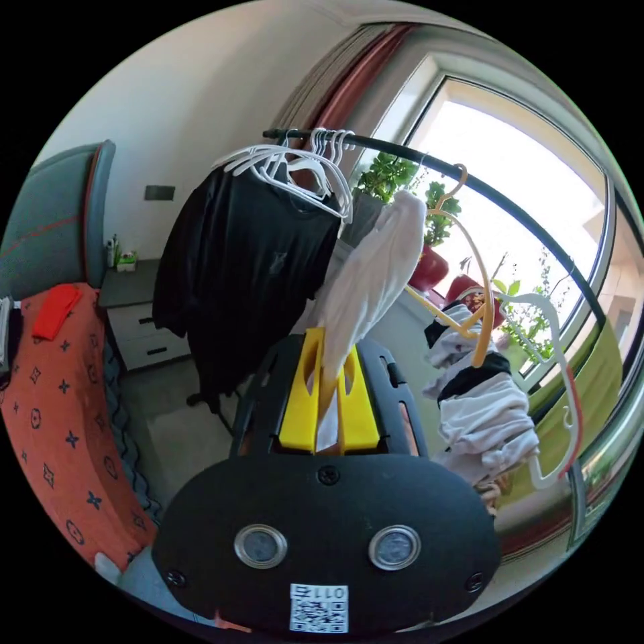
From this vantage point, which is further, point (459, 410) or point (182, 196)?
point (182, 196)

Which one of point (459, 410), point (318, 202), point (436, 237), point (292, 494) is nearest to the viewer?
point (292, 494)

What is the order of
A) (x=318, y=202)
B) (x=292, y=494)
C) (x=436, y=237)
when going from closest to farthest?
(x=292, y=494) < (x=318, y=202) < (x=436, y=237)

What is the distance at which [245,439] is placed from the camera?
60 millimetres

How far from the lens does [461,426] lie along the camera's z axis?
0.226m

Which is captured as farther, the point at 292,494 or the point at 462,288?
the point at 462,288

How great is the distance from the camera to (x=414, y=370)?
27.13 inches

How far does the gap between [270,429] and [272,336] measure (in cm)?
69.5

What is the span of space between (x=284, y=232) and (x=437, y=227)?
56.1 cm

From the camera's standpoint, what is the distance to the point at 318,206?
0.435 metres

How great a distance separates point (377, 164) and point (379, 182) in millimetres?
91

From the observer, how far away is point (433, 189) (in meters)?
0.638

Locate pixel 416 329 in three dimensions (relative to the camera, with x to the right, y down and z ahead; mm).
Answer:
(348, 1, 657)

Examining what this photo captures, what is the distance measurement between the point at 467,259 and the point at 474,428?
2.087 ft

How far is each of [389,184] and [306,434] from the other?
966mm

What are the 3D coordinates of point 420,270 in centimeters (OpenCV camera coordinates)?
(35.7, -21.2, 62.4)

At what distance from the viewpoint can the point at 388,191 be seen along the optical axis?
694mm

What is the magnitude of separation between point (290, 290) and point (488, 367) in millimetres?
595

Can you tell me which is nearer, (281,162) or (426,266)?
(281,162)

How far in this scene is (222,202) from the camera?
0.285m

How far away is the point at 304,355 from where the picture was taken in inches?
3.68

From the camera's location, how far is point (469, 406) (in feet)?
0.776

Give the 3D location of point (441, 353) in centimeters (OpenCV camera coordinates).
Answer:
(26.3, 5.6, 37.3)
